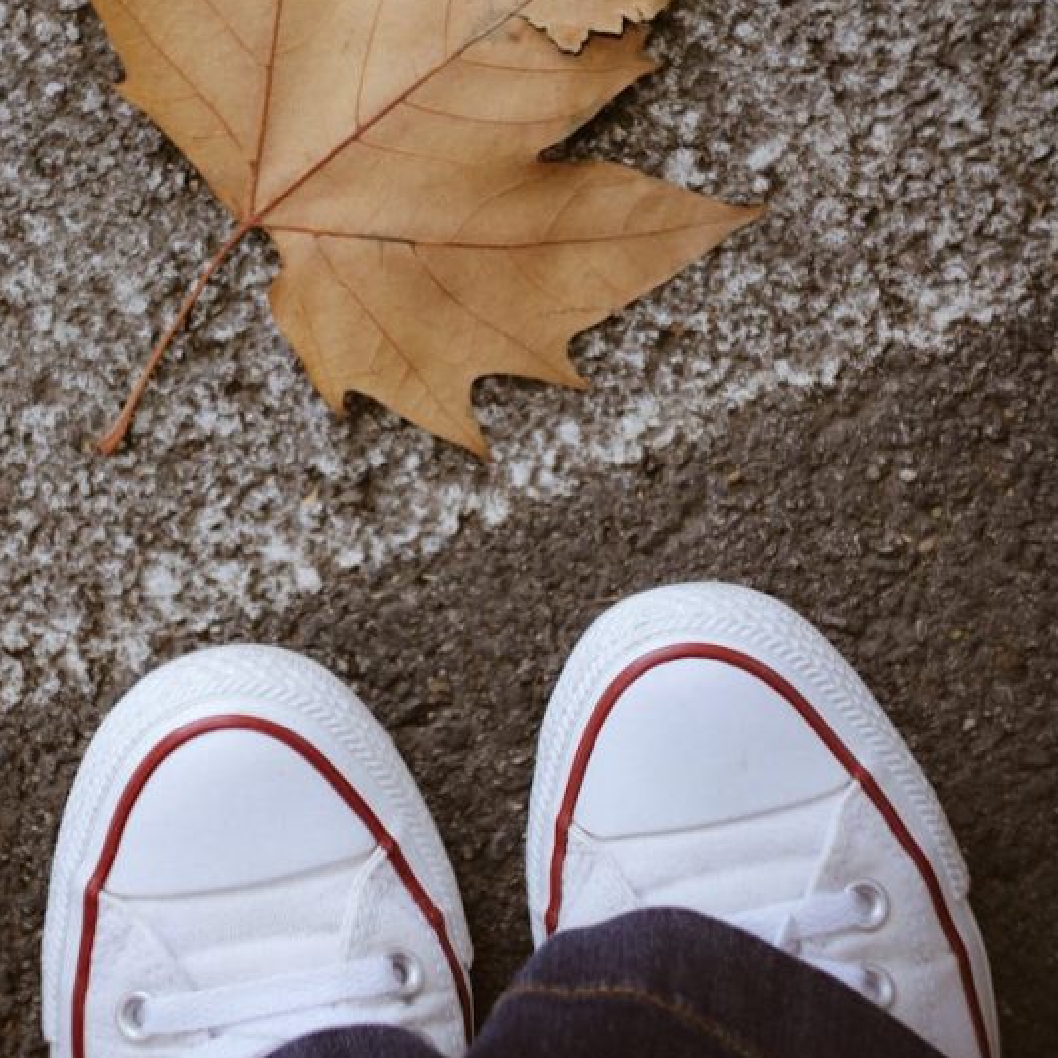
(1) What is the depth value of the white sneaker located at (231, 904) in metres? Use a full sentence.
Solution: The range from the camera to the white sneaker located at (231, 904) is 0.377 meters.
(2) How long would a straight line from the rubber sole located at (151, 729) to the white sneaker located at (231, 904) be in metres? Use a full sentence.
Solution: Measured point to point, the rubber sole located at (151, 729) and the white sneaker located at (231, 904) are 0.047 meters apart.
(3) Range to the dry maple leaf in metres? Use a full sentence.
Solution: From the viewpoint of this photo, the dry maple leaf is 0.341 meters away.
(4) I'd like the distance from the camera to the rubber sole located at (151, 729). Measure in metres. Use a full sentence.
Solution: The rubber sole located at (151, 729) lies at roughly 0.369 meters from the camera.
